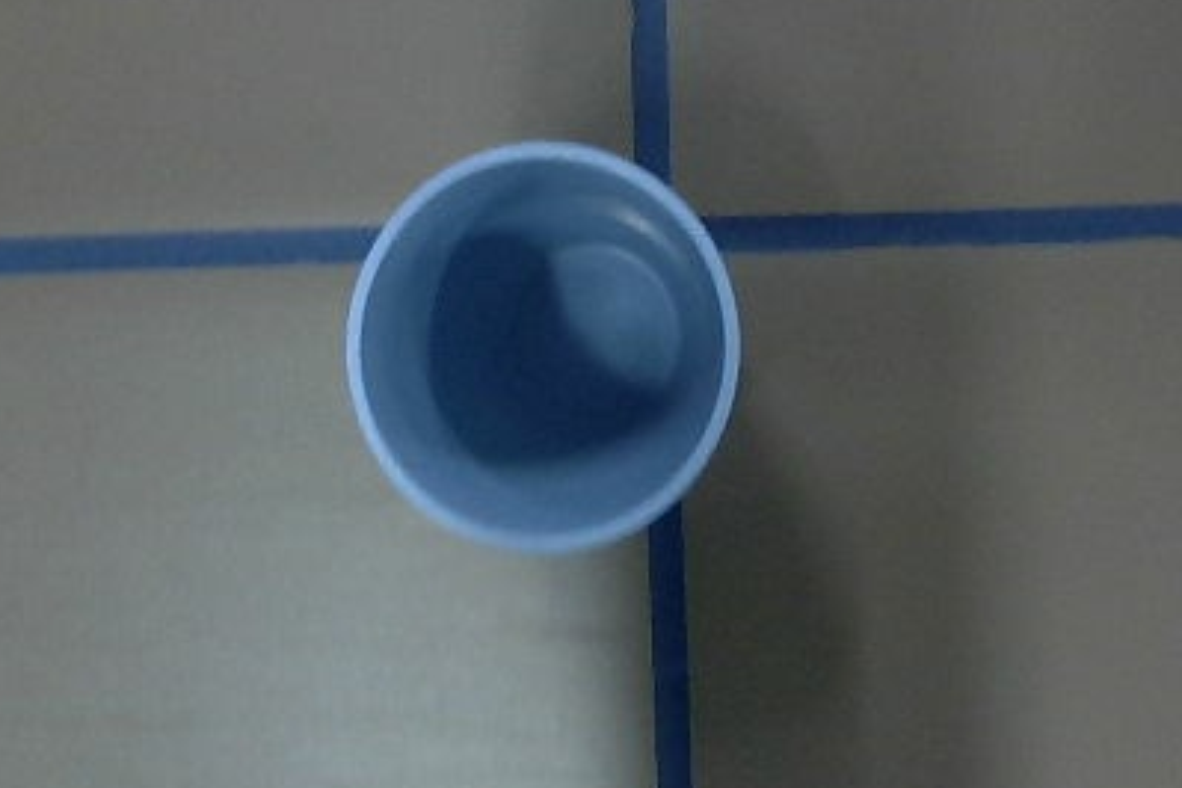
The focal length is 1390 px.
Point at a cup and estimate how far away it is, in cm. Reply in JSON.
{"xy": [540, 318], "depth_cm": 38.7}
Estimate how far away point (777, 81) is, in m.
0.378
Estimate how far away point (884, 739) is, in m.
0.406
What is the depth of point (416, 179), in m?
0.383
